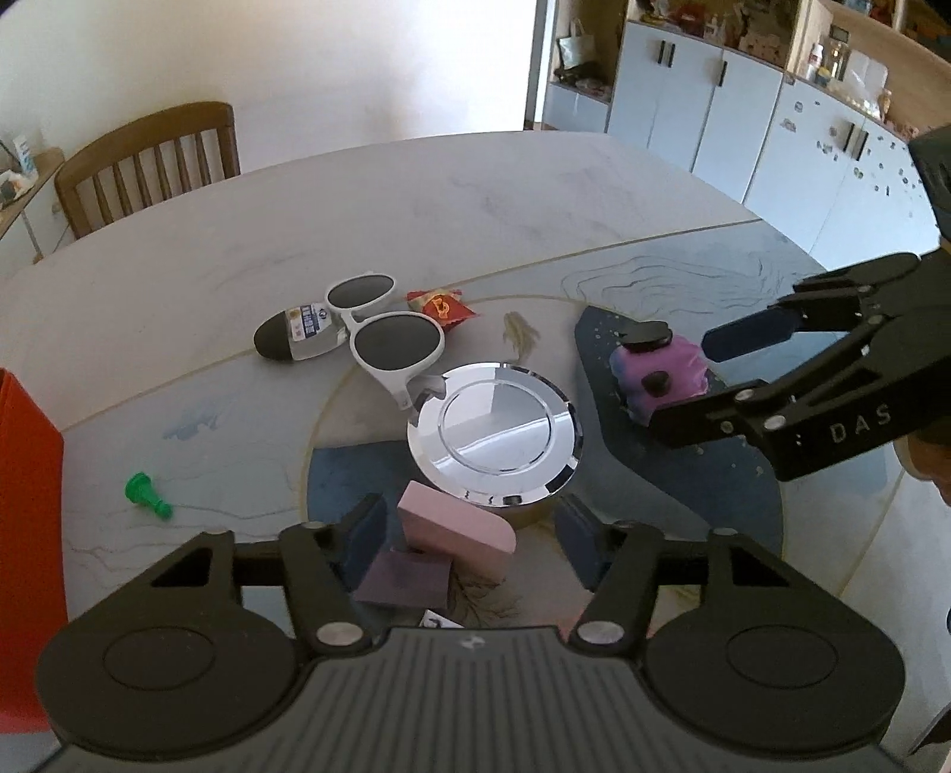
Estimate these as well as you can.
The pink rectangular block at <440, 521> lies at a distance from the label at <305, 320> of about 15.0 cm.
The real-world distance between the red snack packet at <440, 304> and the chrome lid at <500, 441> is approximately 9.4 cm.
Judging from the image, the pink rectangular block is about 4.0 cm long.
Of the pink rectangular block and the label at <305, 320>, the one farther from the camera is the label.
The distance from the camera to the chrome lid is 18.0 cm.
